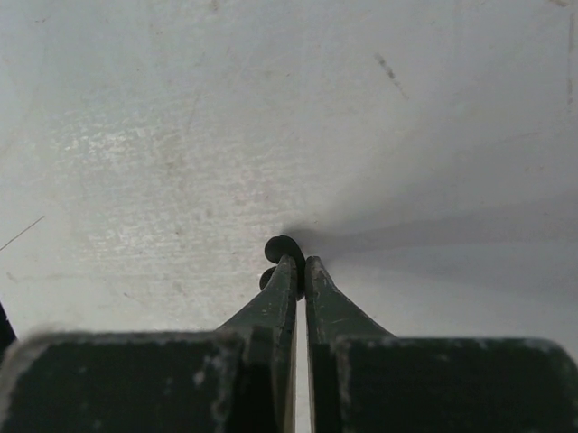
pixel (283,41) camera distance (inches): 5.2
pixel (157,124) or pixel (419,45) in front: pixel (419,45)
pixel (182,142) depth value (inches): 6.4
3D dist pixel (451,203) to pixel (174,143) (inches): 4.4
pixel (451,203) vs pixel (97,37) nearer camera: pixel (451,203)
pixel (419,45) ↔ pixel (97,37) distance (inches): 5.0
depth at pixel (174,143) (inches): 6.4
